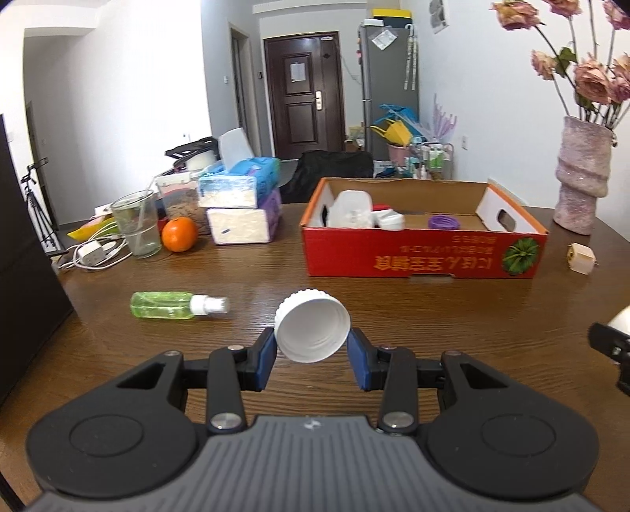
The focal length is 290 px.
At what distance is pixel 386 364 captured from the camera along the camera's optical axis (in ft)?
0.322

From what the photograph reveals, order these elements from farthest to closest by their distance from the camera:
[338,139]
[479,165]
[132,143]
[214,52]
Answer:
1. [338,139]
2. [132,143]
3. [214,52]
4. [479,165]

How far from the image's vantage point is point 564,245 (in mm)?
402

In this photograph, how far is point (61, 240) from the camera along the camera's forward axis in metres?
2.789

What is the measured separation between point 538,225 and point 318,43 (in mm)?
4692

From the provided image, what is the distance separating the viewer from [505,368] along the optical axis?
0.731 ft

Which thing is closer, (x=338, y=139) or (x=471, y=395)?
(x=471, y=395)

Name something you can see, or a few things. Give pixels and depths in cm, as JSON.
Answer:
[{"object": "green spray bottle", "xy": [173, 305], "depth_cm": 31.2}, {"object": "white ribbed plastic screw cap", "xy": [312, 330], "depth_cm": 14.6}, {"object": "red cardboard box", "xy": [421, 256], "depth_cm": 34.0}, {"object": "brown wooden counter", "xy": [394, 311], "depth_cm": 31.2}]

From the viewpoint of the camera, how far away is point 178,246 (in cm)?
45.8

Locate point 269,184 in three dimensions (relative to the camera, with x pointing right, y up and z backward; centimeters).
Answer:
(-7.4, 13.2, -48.1)

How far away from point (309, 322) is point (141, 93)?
3.155 m

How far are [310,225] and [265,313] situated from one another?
122 mm

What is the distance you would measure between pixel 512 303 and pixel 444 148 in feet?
6.049

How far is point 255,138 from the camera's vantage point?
3758mm

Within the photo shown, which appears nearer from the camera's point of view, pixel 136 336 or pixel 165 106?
pixel 136 336

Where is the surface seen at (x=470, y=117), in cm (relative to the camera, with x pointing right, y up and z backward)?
(96.1, 88.9, -146.5)

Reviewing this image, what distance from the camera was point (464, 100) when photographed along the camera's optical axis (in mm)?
1499

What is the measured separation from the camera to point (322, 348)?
14.9 cm
